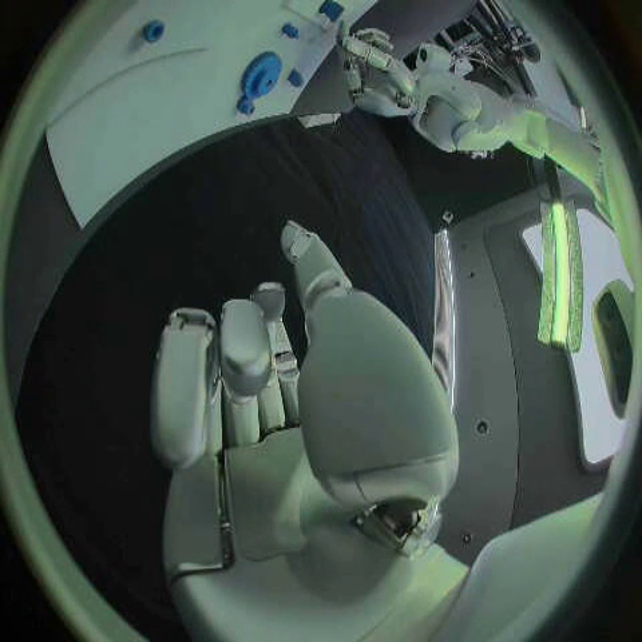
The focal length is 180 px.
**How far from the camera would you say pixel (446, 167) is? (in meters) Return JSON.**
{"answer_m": 1.82}

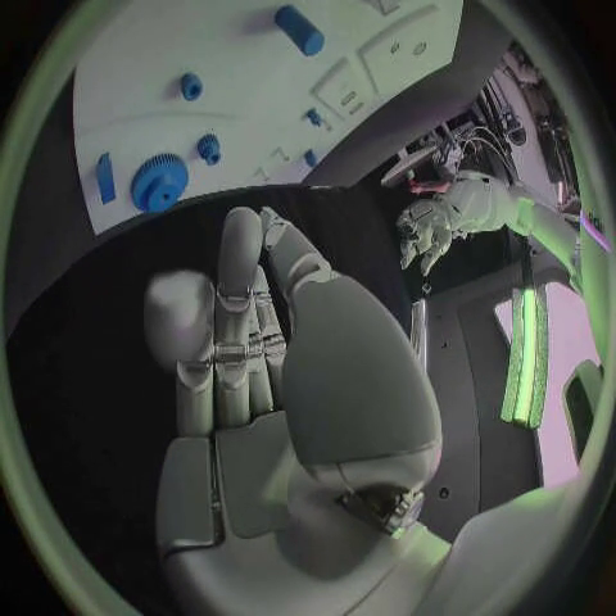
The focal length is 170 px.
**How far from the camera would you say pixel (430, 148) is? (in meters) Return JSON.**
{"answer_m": 0.98}

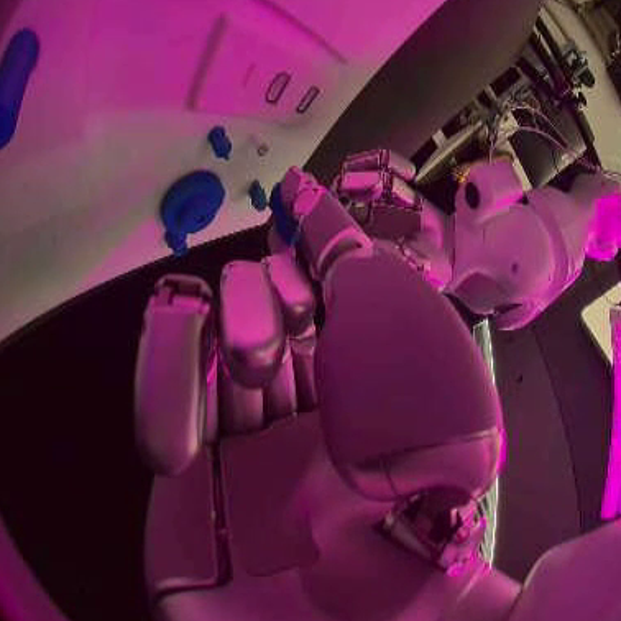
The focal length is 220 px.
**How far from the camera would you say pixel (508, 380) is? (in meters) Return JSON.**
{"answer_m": 1.55}

